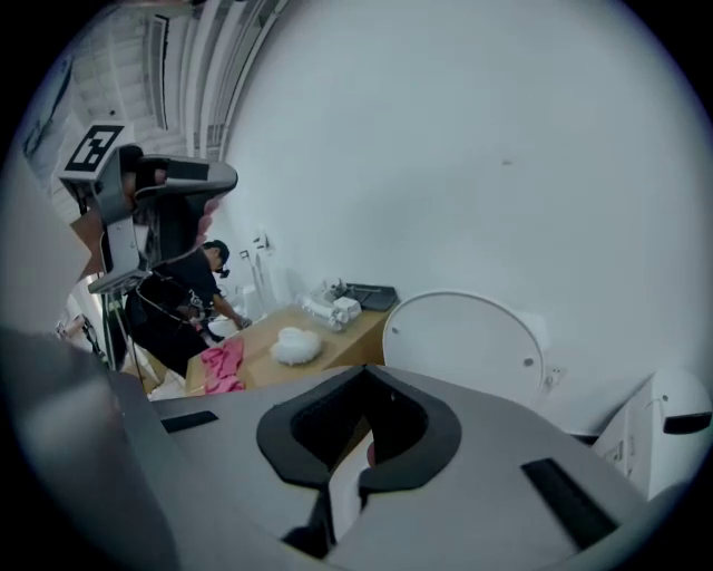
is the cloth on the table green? no, it's pink
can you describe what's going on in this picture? a wide fisheye view looks past a grey and black gripper into a room with a plain pale wall. someone in dark clothes and a cap is leaning over near a tan table with a pink cloth and a fluffy white thing on it. a rounded white panel that looks like a raised toilet lid stands by the wall, and another gripper device with a square marker is at the left.
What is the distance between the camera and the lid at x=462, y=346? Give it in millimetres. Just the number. 291
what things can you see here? a person in a cap, a tan table, a pink cloth, a fluffy white item, some clear plastic-looking stuff, a dark tray-like object, a rounded white lid and gripper parts.
